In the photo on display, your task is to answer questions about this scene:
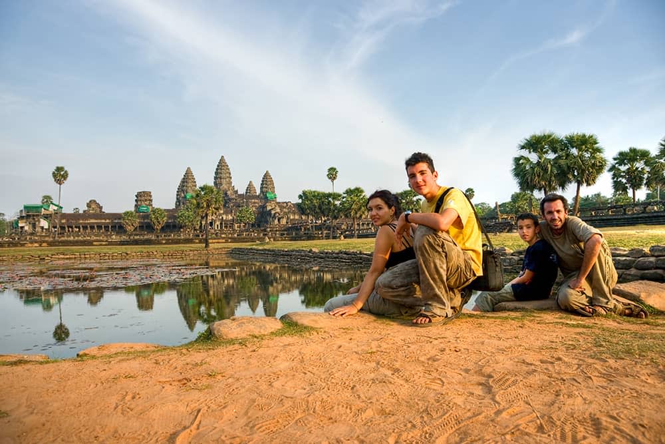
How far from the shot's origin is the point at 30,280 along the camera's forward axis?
1570 centimetres

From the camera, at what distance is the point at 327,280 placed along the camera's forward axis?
14.4 metres

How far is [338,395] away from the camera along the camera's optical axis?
246 cm

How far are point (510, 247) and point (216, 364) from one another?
13.5 metres

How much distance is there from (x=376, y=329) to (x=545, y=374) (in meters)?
1.81

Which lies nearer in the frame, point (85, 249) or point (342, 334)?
point (342, 334)

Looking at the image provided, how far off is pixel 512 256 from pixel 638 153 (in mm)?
30042

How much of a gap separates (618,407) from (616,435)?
325mm

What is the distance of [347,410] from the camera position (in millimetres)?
2260

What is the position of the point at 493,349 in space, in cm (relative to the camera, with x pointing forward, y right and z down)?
(327, 132, 105)

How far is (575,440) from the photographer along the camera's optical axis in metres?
1.82

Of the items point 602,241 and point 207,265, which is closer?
point 602,241

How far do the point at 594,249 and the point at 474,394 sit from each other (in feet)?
10.4

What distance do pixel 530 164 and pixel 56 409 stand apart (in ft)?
99.8

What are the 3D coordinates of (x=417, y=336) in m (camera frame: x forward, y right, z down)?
(3.81, 0.81, 1.09)

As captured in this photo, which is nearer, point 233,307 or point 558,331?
point 558,331

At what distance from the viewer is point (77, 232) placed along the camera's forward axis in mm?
77125

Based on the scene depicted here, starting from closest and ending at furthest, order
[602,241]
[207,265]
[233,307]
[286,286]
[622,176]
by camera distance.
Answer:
[602,241], [233,307], [286,286], [207,265], [622,176]

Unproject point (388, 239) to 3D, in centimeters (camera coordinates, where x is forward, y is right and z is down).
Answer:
(481, 67, 22)

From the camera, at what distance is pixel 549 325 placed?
4.20 metres

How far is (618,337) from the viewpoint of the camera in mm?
3523

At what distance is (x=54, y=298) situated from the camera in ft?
35.8

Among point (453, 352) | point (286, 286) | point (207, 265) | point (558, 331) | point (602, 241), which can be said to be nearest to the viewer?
point (453, 352)
